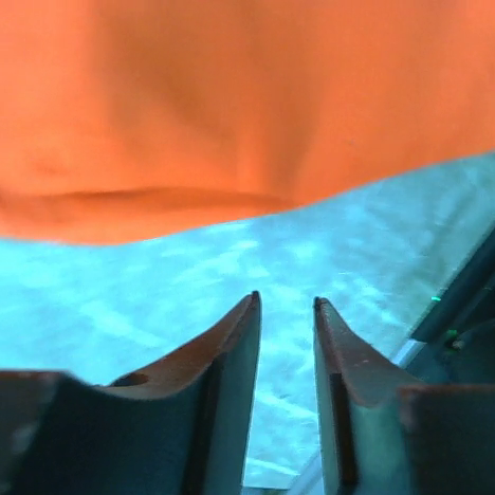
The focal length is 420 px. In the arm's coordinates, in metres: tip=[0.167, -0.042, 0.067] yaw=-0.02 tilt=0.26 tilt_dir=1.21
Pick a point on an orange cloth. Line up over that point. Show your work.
Orange cloth: pixel (127, 121)
Going straight down, the gripper lands at: (280, 217)
Offset right in the image: about -0.060 m
Offset up in the image: about 0.049 m
Image right, in the arm's axes = (cos(yaw), sin(yaw)) = (cos(-0.02), sin(-0.02)) = (1.000, -0.020)
Image up, in the arm's axes = (-sin(yaw), cos(yaw)) = (0.020, 1.000)
Move = offset right * image right + offset up * image up = -0.060 * (1.000, -0.020) + 0.049 * (0.020, 1.000) = (-0.059, 0.050) m
Target = tip + move = (0.167, -0.042) + (-0.059, 0.050) = (0.108, 0.008) m
Distance to move = sqrt((-0.059)^2 + 0.050^2) = 0.077 m
Already lined up (within 0.02 m)? 0.077 >= 0.02, so no
